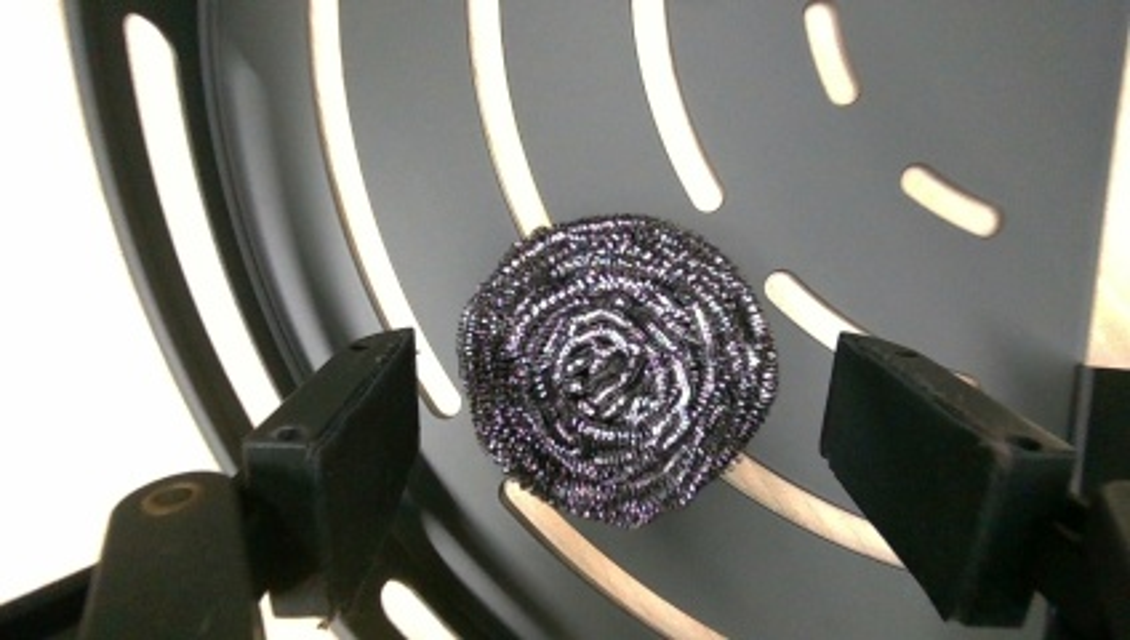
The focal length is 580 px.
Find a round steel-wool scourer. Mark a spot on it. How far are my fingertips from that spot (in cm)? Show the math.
Where the fingertips would meet: at (609, 353), depth ≈ 11.2 cm
Round steel-wool scourer: at (614, 364), depth ≈ 10.9 cm
Ahead = object depth - fingertip depth = 10.9 - 11.2 = -0.3 cm
Right of the fingertips ≈ 0.1 cm
Down from the fingertips ≈ 0.2 cm
Distance = sqrt(ahead^2 + right^2 + down^2) = sqrt((-0.3)^2 + 0.1^2 + 0.2^2) = 0.4 cm
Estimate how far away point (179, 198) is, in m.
0.147
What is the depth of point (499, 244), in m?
0.143
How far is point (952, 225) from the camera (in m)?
0.137
